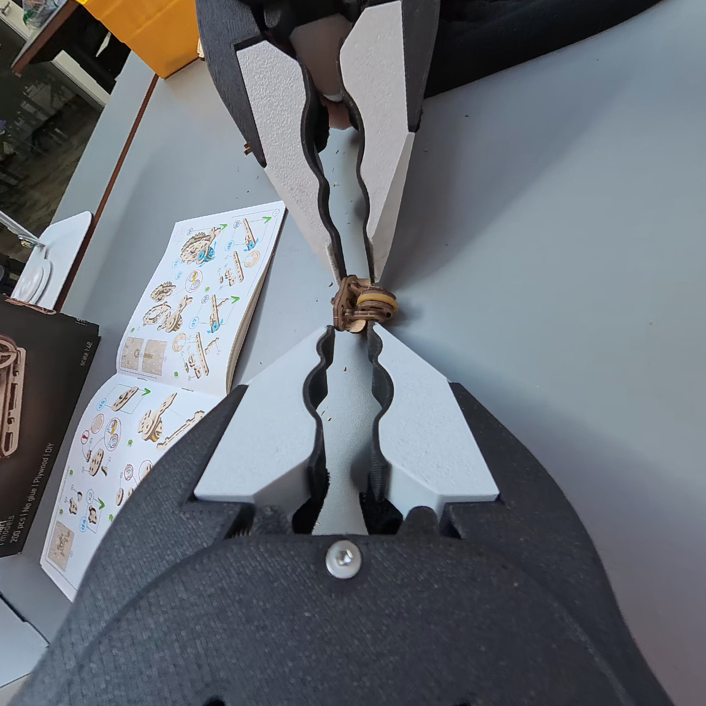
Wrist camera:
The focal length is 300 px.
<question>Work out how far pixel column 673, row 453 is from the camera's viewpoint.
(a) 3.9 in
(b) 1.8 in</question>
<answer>a</answer>
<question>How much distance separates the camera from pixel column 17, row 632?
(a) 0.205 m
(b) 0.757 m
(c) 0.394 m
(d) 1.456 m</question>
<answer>a</answer>
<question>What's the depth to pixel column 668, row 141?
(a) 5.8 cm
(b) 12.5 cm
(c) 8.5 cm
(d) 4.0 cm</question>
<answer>b</answer>
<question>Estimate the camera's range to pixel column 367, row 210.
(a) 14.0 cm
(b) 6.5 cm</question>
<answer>a</answer>
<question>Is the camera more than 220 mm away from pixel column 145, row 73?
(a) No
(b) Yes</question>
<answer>b</answer>
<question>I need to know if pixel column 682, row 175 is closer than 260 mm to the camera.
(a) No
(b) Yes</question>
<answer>b</answer>
